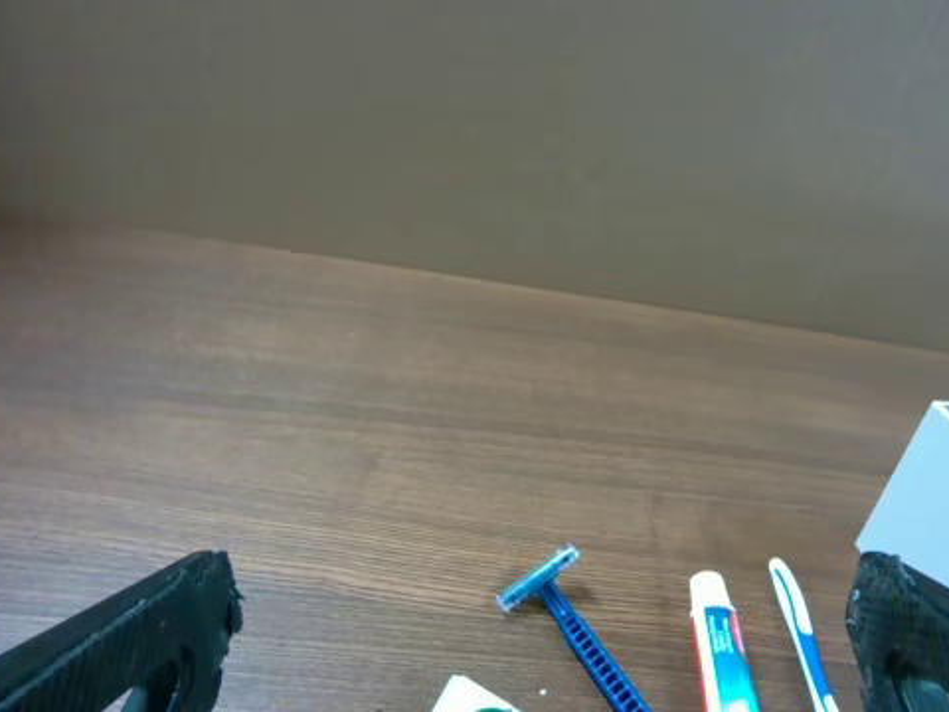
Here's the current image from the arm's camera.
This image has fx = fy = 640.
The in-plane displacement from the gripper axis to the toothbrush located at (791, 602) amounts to 12.1 cm to the right and 17.4 cm down.
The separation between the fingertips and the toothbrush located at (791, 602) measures 26.5 cm.
